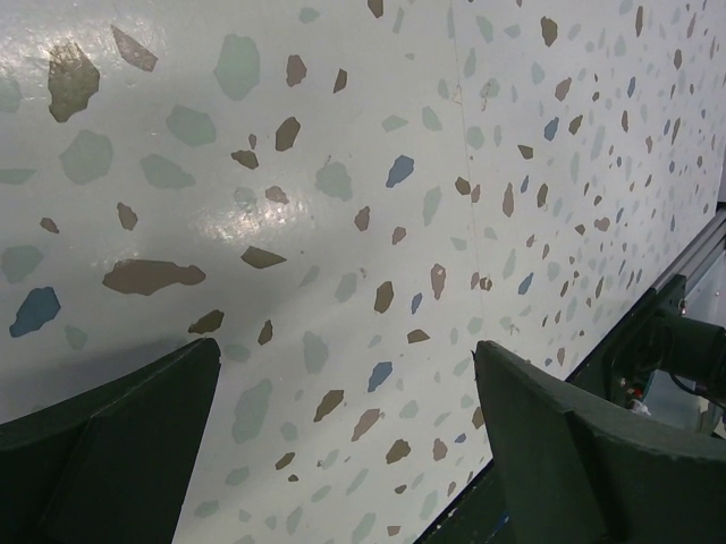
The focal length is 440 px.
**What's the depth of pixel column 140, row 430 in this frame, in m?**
The camera is 0.10 m from pixel column 140, row 430.

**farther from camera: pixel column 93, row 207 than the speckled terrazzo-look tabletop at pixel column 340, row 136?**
No.

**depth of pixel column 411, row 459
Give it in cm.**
About 26 cm.

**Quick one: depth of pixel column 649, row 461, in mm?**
The depth is 58 mm.

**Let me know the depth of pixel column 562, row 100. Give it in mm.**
I'd estimate 282 mm.

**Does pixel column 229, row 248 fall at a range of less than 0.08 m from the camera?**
No.

